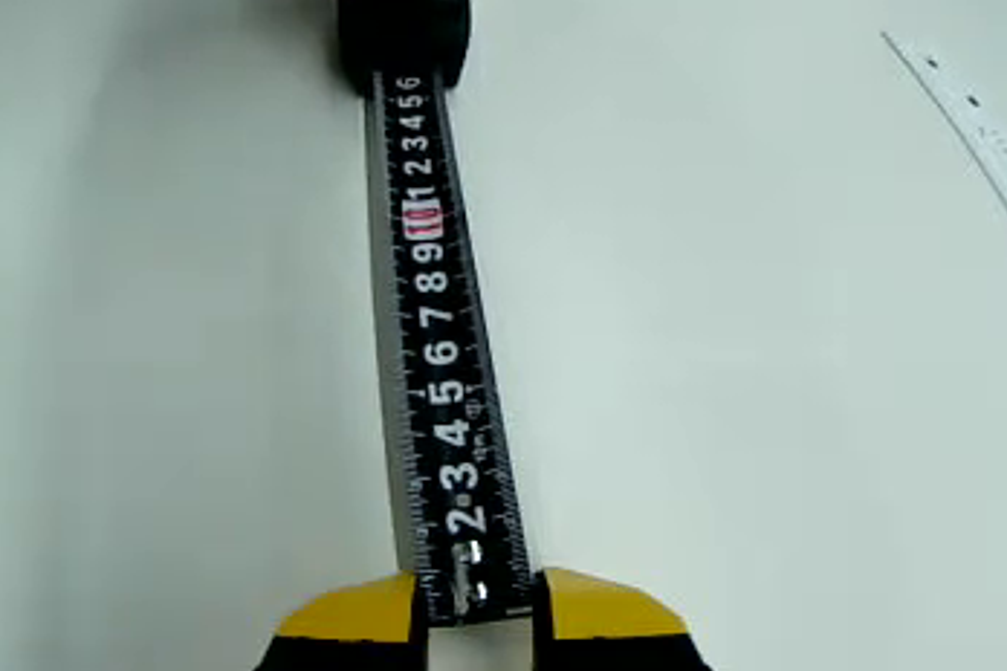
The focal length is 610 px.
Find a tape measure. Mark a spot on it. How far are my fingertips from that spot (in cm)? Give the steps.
Where the fingertips would meet: at (506, 568), depth ≈ 12.5 cm
Tape measure: at (449, 455), depth ≈ 13.1 cm
Forward = object depth − fingertip depth = 13.1 − 12.5 = 0.6 cm
Right of the fingertips ≈ -1.2 cm
Down from the fingertips ≈ -2.5 cm
Distance = √(forward² + right² + down²) = √(0.6² + (-1.2)² + (-2.5)²) = 2.8 cm
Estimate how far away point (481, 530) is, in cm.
12.1
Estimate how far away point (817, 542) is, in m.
0.136
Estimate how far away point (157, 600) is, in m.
0.116
